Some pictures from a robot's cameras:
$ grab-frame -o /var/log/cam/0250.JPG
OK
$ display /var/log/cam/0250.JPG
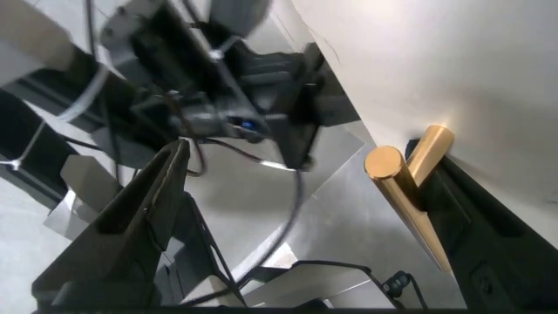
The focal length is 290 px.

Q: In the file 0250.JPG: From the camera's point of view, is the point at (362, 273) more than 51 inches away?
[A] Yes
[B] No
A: [B]
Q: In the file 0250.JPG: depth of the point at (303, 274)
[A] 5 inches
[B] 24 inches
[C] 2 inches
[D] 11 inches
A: [B]
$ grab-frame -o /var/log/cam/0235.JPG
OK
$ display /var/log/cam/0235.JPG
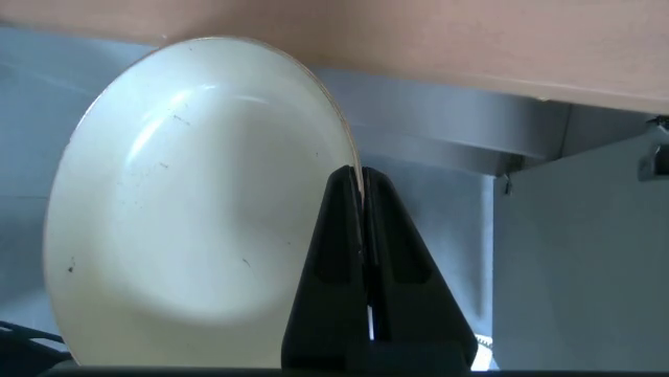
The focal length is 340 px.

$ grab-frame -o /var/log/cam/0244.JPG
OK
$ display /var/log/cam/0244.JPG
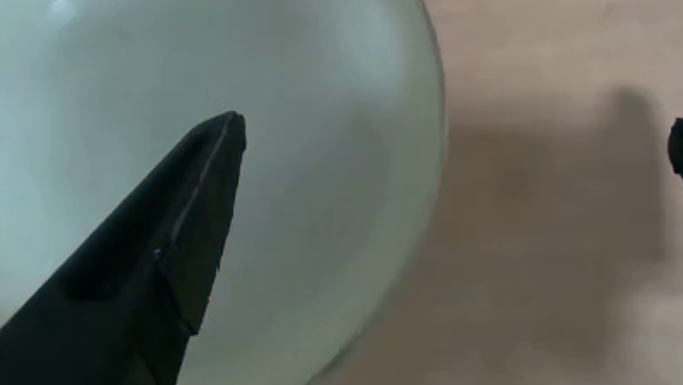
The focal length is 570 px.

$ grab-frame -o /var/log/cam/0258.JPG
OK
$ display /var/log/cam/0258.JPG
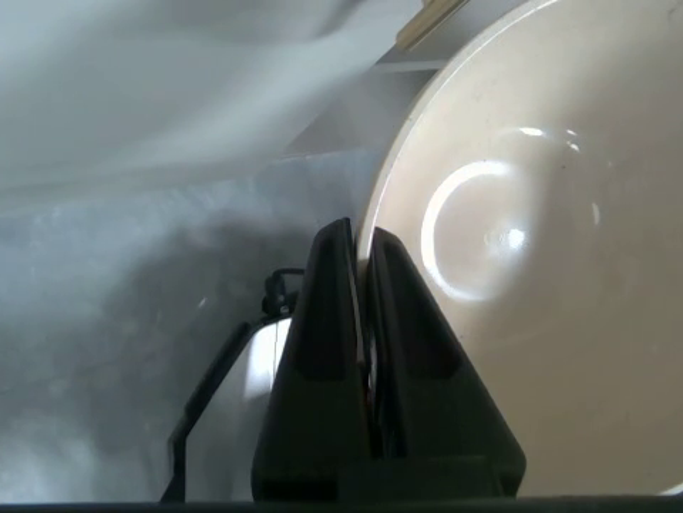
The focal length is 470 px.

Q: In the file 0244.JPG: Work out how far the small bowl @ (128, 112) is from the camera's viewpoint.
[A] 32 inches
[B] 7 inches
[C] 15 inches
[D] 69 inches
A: [B]
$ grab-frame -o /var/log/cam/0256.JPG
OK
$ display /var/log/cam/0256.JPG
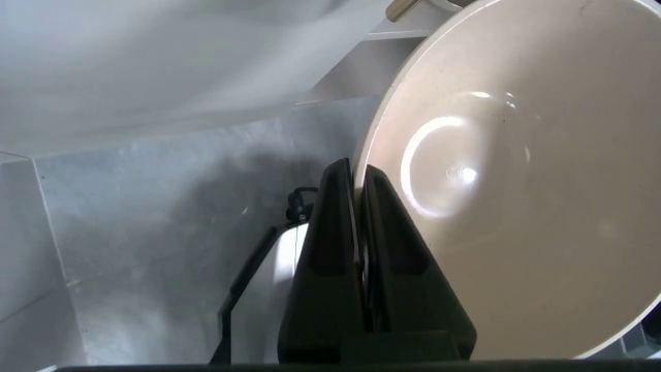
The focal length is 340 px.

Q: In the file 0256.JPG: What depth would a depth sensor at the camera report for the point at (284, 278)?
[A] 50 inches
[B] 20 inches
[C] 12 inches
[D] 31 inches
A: [B]
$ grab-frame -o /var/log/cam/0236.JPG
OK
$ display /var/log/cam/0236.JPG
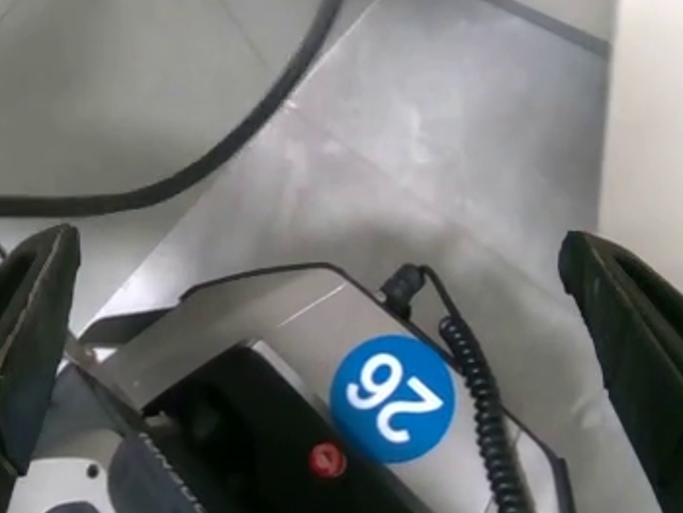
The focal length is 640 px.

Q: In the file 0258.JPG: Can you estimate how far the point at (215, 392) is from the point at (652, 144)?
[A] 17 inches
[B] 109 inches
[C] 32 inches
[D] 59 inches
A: [A]
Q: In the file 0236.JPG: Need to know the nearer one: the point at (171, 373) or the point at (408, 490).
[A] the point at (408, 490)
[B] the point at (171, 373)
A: [A]
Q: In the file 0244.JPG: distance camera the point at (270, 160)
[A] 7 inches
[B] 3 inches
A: [A]
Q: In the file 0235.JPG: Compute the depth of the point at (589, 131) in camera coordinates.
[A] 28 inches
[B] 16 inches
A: [B]
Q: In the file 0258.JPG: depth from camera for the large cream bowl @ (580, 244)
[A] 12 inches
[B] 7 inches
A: [B]
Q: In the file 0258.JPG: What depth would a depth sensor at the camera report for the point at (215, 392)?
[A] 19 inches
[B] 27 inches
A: [A]
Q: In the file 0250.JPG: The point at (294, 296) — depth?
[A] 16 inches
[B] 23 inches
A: [B]
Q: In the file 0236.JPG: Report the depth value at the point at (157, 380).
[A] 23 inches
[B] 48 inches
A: [A]
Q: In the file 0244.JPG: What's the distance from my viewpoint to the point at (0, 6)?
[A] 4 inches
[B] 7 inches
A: [B]
